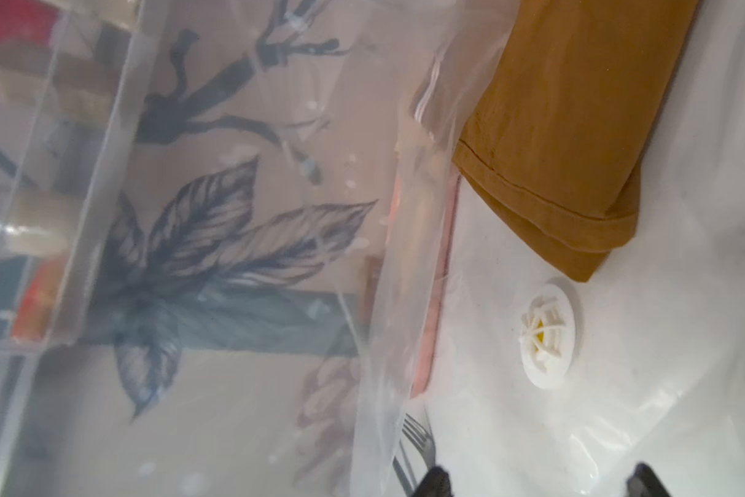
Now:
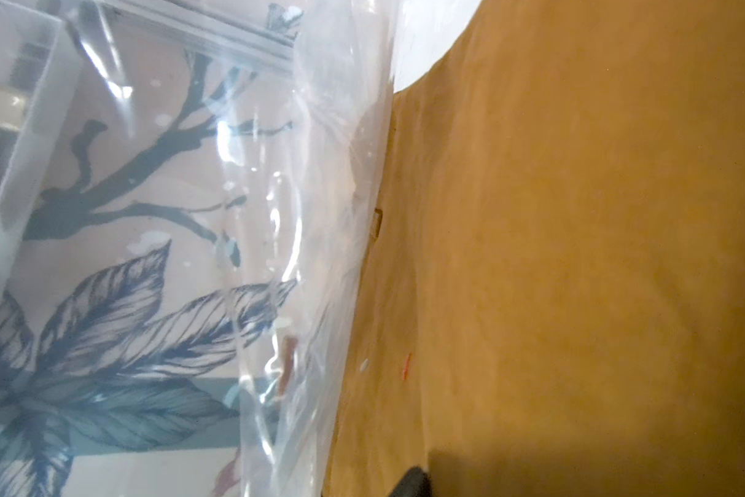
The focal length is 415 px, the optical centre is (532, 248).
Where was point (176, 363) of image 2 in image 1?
[266, 273]
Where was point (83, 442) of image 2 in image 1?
[189, 336]
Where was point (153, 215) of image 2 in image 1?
[242, 128]
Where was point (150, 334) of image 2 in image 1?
[242, 243]
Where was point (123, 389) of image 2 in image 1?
[221, 292]
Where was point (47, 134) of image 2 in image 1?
[153, 37]
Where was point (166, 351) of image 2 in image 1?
[257, 260]
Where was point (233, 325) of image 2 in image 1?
[316, 242]
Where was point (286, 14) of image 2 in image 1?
out of view
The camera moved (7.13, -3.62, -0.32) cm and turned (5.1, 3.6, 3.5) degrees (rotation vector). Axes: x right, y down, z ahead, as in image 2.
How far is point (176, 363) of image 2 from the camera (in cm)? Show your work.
Same point in image 1: (266, 273)
Lens distortion: small, but non-square pixels can throw off triangulation
Depth ≈ 54.5 cm
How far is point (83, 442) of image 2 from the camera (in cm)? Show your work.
Same point in image 1: (189, 336)
Lens distortion: small, but non-square pixels can throw off triangulation
Depth ≈ 48.7 cm
